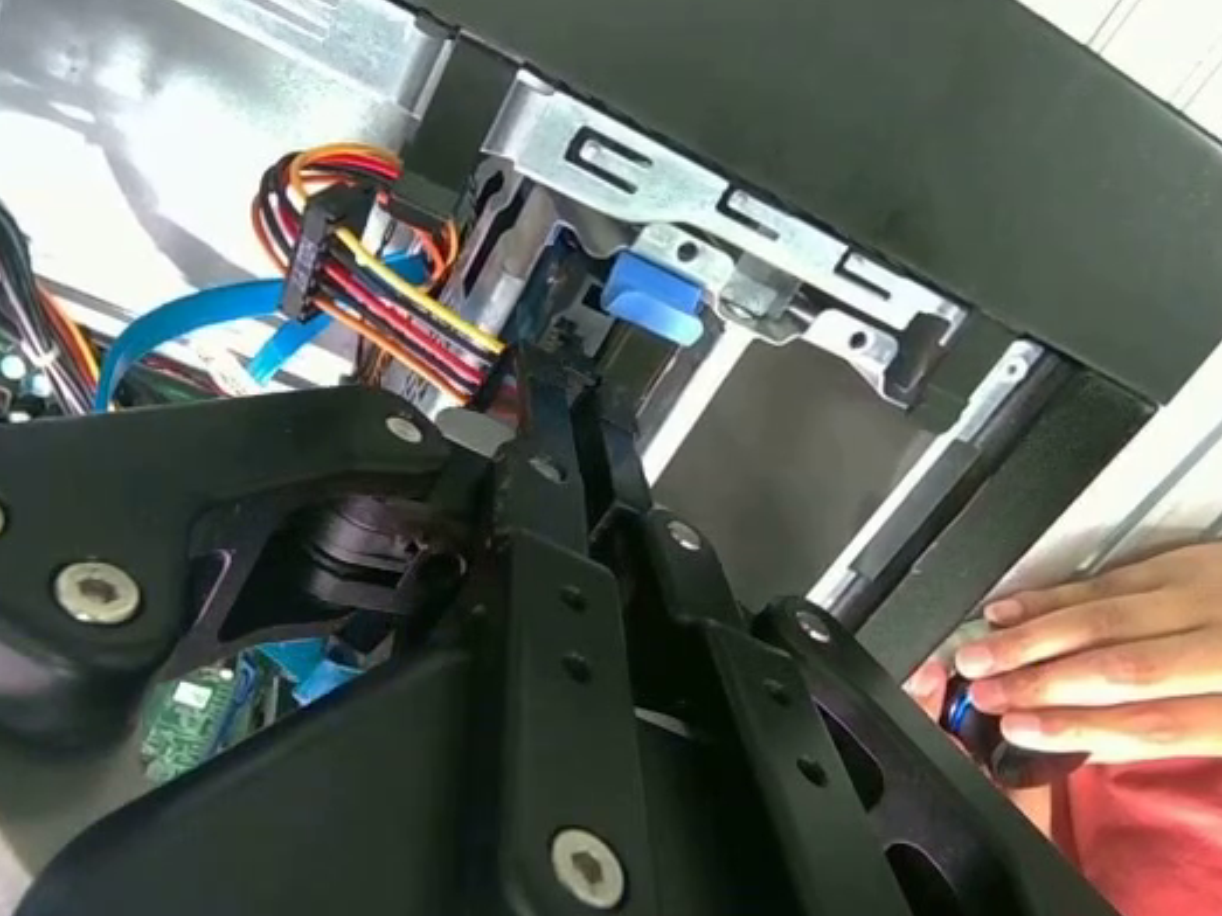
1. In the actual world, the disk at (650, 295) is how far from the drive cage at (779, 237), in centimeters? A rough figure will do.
about 2 cm
